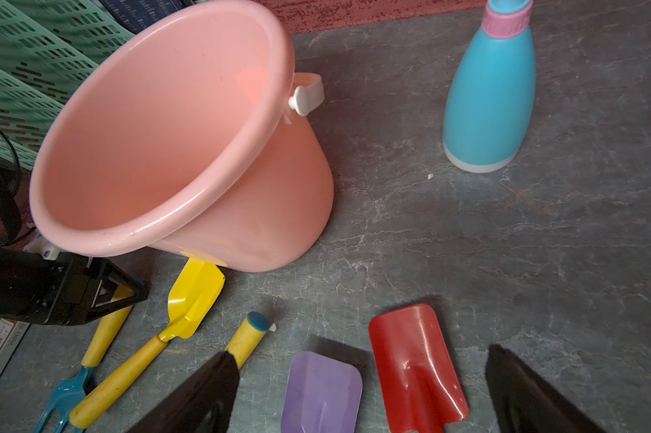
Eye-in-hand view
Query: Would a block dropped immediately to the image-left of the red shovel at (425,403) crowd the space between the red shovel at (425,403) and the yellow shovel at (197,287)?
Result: Yes.
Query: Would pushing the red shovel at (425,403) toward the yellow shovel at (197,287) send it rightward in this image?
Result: No.
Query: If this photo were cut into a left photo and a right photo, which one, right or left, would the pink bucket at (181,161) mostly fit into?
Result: Left.
